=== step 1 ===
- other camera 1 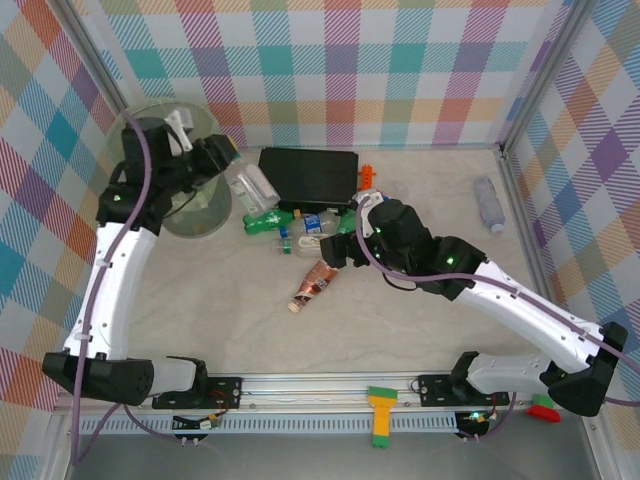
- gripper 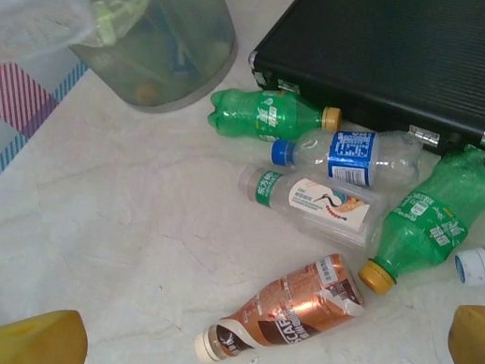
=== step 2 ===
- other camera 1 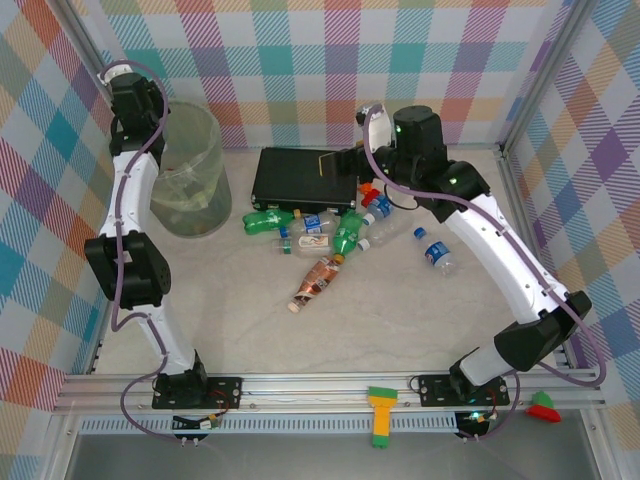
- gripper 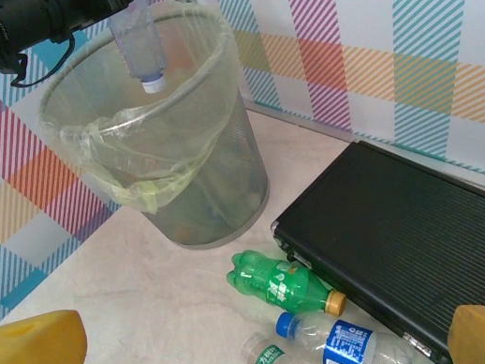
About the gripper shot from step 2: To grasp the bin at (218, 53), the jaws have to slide left.
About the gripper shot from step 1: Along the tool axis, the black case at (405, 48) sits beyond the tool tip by 36 centimeters.
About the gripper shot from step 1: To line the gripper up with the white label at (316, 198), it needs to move 5 centimeters to the right.
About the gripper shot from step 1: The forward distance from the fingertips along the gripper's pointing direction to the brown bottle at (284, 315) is 17 centimeters.
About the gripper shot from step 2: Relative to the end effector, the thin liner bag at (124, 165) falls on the left.
